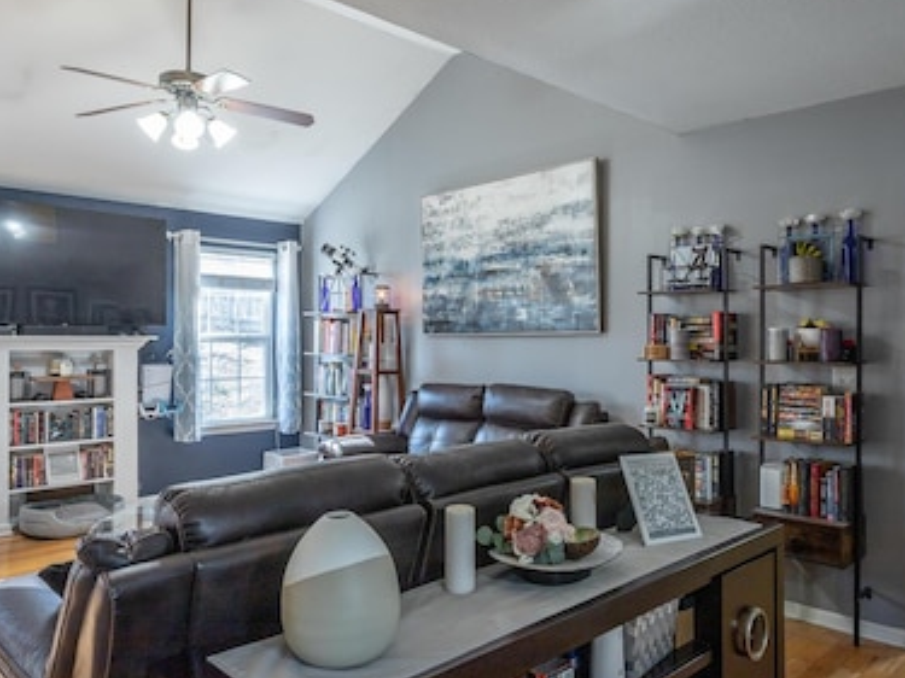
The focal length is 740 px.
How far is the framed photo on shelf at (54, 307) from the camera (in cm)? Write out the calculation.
Edge pixels: (27, 309), (75, 309)
True size ≈ 35.1 cm
Apparent size = 75 - 27 = 48 px
Depth = focal length * true size / apparent size = 740 * 35.1 / 48 = 541.1 cm
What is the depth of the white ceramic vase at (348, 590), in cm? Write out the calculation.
Edge pixels: (340, 510), (340, 670)
True size ≈ 31.5 cm
Apparent size = 670 - 510 = 160 px
Depth = focal length * true size / apparent size = 740 * 31.5 / 160 = 145.7 cm
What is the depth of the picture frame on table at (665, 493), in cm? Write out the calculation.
Edge pixels: (646, 453), (673, 542)
True size ≈ 30.2 cm
Apparent size = sqrt((673 - 646)^2 + (542 - 453)^2) = 93 px
Depth = focal length * true size / apparent size = 740 * 30.2 / 93 = 240.3 cm
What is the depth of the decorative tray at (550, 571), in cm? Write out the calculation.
Edge pixels: (495, 563), (622, 541)
True size ≈ 33.7 cm
Apparent size = sqrt((622 - 495)^2 + (563 - 541)^2) = 129 px
Depth = focal length * true size / apparent size = 740 * 33.7 / 129 = 193.3 cm
